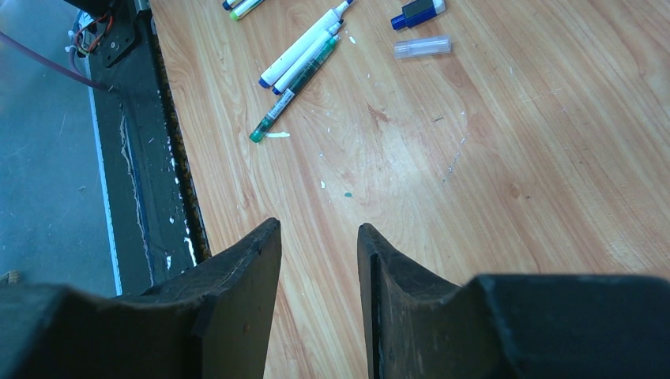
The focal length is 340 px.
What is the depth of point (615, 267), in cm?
18.9
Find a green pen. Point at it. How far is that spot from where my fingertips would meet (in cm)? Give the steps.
Where the fingertips would meet: pixel (318, 228), depth ≈ 14.9 cm
Green pen: pixel (306, 75), depth ≈ 29.8 cm
Ahead = object depth − fingertip depth = 29.8 − 14.9 = 14.9 cm
Right of the fingertips ≈ -1.6 cm
Down from the fingertips ≈ -11.7 cm
Distance = √(ahead² + right² + down²) = √(14.9² + (-1.6)² + (-11.7)²) = 19.0 cm
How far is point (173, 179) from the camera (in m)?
0.371
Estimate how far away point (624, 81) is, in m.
0.198
